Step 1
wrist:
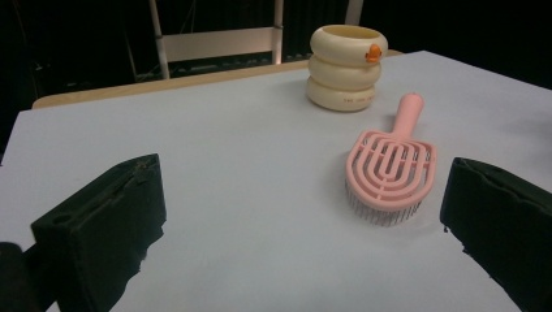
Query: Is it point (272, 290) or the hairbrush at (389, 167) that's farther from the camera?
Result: The hairbrush at (389, 167).
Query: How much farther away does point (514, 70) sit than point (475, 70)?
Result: Approx. 31.5 cm.
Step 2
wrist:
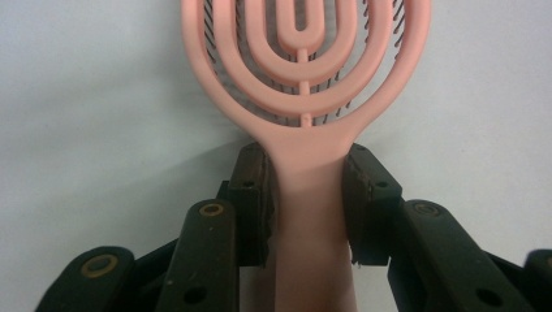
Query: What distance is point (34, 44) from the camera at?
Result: Approx. 10.6 cm.
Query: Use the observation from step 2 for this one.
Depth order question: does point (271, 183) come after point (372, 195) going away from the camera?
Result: Yes.
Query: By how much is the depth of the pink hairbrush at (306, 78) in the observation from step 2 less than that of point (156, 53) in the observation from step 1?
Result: 157.1 cm.
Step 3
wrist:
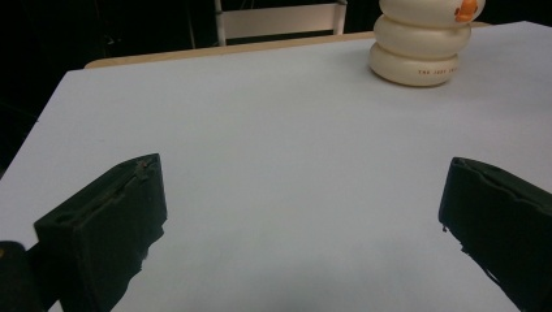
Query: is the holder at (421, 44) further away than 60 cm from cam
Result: No.
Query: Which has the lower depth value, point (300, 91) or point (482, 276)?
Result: Point (482, 276).
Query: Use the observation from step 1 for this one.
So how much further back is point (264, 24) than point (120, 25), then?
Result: Approx. 48.6 cm.
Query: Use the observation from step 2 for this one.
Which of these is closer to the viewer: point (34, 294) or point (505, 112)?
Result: Point (34, 294).
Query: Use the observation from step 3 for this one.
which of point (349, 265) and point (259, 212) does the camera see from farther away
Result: Point (259, 212).
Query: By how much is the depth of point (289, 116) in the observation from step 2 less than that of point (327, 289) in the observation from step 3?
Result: 6.4 cm.
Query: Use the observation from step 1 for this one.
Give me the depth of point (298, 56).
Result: Approx. 200.0 cm.
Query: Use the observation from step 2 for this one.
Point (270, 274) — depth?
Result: Approx. 9.3 cm.
